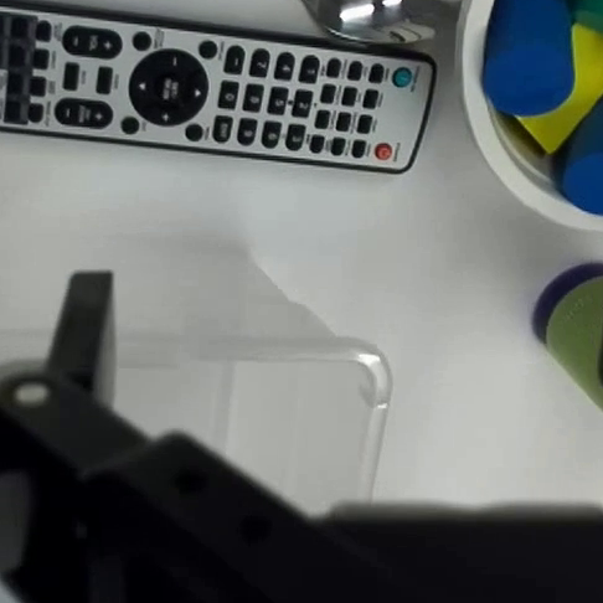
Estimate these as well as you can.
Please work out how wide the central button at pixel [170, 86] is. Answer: 3.0 cm
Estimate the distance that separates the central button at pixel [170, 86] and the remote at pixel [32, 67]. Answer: 5.2 cm
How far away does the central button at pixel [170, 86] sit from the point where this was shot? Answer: 34.8 cm
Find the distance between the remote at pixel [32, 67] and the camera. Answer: 33.8 cm
